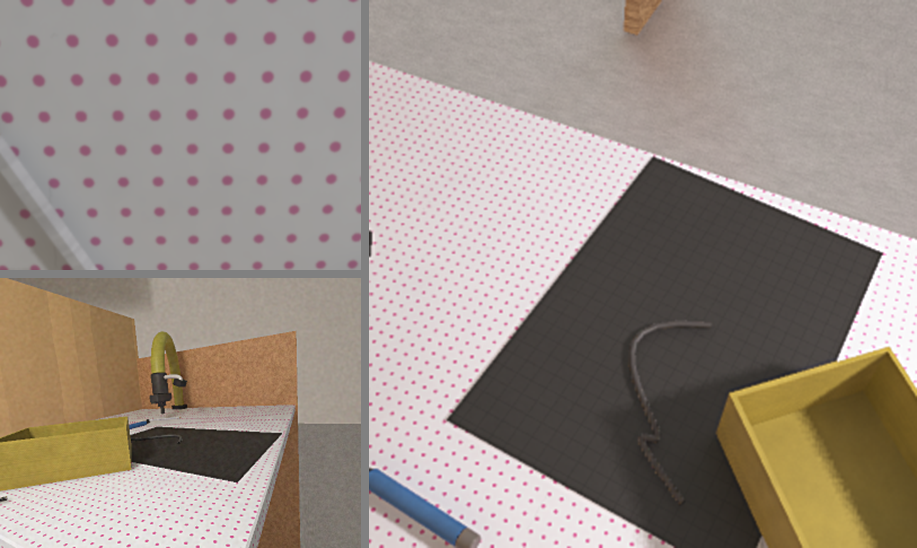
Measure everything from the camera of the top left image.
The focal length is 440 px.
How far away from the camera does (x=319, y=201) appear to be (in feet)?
0.476

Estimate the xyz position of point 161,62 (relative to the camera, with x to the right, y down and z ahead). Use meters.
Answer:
(-0.005, -0.021, 0.130)

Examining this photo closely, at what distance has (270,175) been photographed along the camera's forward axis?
0.466 ft

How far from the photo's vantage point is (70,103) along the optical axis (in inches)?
5.31

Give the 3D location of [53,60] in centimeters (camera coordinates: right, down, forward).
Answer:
(-3.7, -2.2, 13.1)

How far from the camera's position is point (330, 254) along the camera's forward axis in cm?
15.2

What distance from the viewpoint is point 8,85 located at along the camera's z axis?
13.3 cm

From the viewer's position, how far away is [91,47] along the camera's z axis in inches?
5.08

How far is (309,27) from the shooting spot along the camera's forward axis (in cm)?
12.6

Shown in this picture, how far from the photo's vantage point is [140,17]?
0.126 meters

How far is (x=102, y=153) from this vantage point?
140mm
